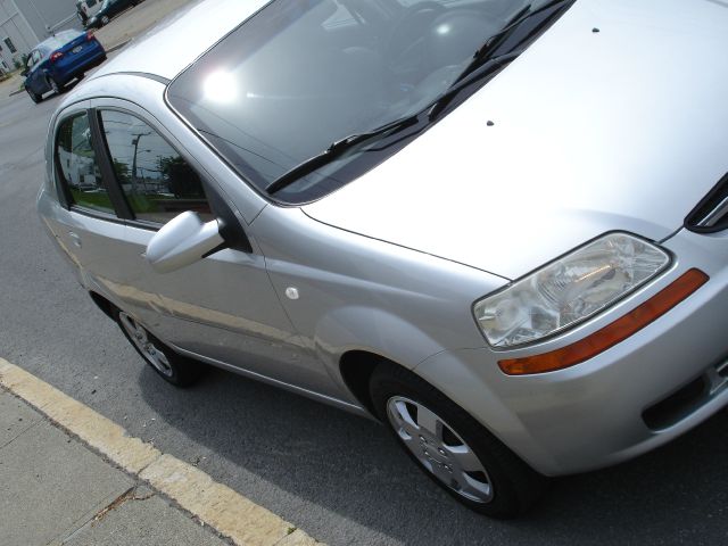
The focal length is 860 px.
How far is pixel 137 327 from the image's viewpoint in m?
4.74

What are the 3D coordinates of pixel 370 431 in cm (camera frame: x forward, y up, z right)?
(374, -69, 3)

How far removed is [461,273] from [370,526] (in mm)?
1278

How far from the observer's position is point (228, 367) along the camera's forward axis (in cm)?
392

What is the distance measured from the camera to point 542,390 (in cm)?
231

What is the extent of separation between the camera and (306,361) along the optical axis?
10.3 ft

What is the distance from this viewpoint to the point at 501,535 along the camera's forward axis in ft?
9.59

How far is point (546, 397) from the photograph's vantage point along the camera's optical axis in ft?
7.61

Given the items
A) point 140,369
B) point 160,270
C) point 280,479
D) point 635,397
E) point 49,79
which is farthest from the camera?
point 49,79

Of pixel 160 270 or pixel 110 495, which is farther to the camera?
pixel 110 495

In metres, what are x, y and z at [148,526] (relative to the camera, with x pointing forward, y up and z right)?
(3.70, -1.10, -0.93)

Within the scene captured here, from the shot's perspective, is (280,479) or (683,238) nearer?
(683,238)

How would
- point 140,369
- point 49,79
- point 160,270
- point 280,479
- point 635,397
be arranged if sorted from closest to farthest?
point 635,397 < point 160,270 < point 280,479 < point 140,369 < point 49,79

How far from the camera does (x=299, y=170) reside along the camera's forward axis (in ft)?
9.66

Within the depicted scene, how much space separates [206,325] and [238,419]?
0.79 meters

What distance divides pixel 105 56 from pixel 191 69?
20.8 meters

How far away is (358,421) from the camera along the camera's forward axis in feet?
12.6

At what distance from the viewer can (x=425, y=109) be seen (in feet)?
9.98

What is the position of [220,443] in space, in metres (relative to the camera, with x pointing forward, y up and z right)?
(4.15, -0.83, -0.70)

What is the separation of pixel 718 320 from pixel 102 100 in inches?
108

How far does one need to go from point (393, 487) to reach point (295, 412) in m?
0.91

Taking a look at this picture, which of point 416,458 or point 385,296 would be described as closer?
point 385,296

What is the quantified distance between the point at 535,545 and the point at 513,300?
1.00 m
